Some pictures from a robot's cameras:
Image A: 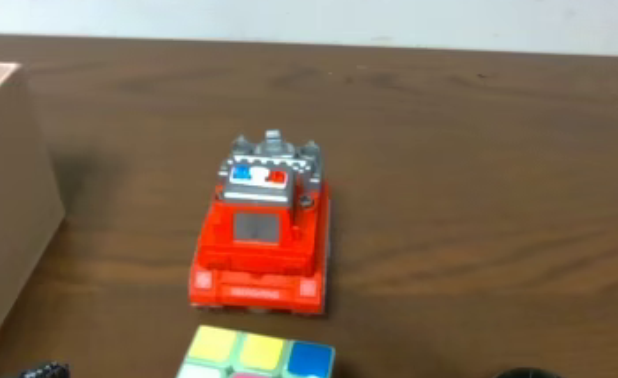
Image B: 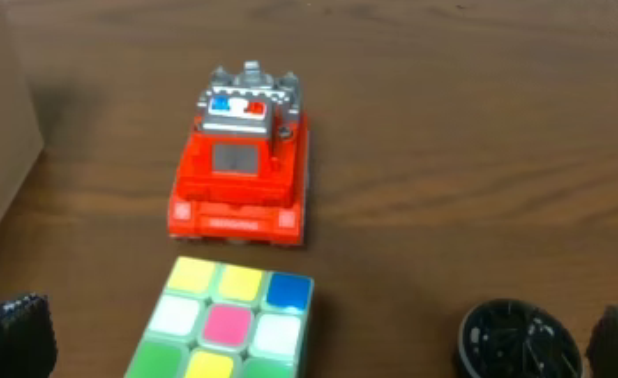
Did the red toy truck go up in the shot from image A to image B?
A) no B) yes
B
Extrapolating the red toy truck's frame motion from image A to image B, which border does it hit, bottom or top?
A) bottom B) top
B
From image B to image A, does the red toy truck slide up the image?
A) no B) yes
A
